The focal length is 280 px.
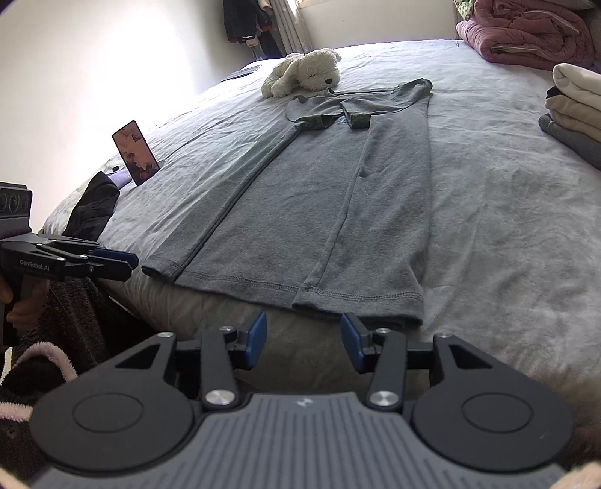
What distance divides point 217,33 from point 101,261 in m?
2.816

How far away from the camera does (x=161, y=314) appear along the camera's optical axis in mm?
290

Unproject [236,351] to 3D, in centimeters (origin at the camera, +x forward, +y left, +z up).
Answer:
(9.1, 2.3, -3.5)

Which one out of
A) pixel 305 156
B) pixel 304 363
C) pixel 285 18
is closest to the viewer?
pixel 304 363

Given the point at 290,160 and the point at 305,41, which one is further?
the point at 305,41

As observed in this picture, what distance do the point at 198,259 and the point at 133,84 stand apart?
6.828ft

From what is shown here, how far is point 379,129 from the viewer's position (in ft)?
1.251

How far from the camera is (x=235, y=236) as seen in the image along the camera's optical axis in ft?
1.043

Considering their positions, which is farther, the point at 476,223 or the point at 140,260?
the point at 140,260

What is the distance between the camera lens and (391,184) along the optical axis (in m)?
0.292

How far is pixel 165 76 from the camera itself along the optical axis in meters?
1.743

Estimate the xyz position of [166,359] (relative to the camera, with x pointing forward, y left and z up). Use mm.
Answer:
(70, 40, -32)

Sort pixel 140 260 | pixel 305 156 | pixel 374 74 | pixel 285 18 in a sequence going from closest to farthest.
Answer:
pixel 140 260 → pixel 305 156 → pixel 374 74 → pixel 285 18

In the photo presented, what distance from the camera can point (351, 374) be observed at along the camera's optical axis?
0.590 ft

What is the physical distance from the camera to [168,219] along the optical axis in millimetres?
403

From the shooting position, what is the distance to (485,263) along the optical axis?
0.644ft

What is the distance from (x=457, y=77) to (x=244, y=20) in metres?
2.391

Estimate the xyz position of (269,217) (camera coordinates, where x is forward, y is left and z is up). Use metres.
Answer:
(0.320, 0.038, 0.036)

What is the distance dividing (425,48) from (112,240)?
1.367 m

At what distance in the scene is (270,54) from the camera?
2.366 metres

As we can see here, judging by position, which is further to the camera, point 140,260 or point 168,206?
point 168,206

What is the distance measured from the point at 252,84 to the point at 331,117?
0.910 m

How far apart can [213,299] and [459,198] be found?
27.0 cm
